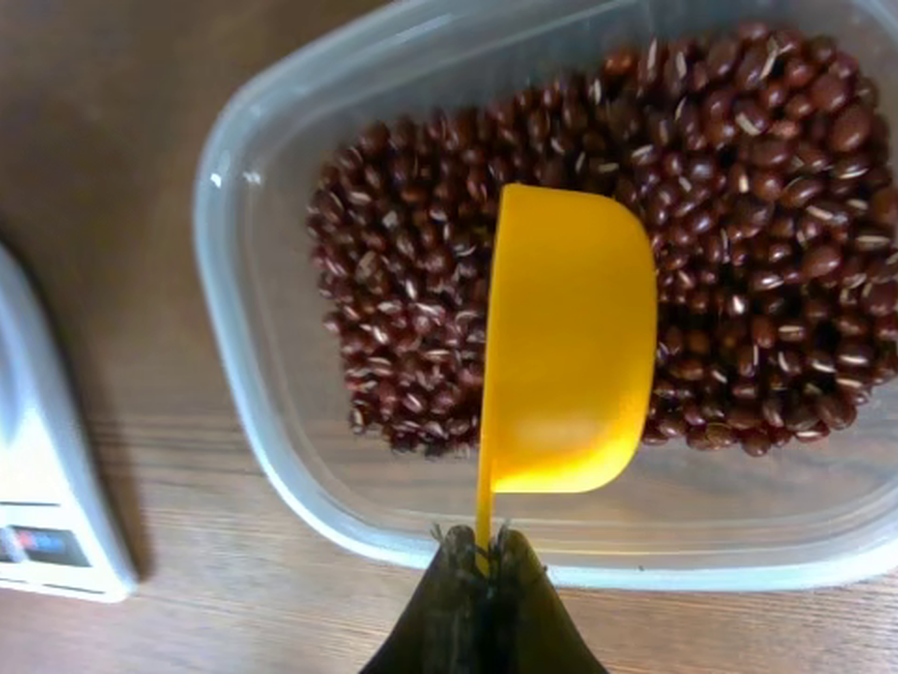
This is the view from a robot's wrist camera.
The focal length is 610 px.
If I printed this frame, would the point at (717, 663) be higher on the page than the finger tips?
no

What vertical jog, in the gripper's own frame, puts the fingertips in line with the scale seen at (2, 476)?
127 millimetres down

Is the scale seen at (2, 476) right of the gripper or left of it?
left

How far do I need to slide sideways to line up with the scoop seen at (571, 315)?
13 millimetres to the right

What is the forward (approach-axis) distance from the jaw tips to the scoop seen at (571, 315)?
23 millimetres

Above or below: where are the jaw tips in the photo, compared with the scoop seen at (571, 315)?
below

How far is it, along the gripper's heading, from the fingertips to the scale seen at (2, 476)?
182 millimetres

